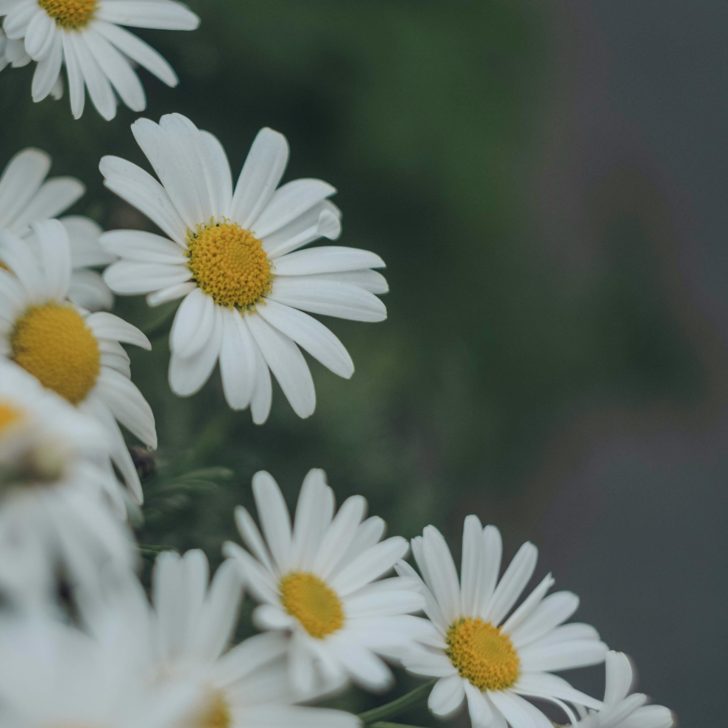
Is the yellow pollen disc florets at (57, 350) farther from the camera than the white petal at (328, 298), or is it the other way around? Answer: the white petal
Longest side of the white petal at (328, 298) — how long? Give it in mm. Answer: 18 mm
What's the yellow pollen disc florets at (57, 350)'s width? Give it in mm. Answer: 13 mm
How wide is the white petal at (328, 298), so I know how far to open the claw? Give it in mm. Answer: 5 mm
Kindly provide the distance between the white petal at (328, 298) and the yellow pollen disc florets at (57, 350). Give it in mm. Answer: 49 mm
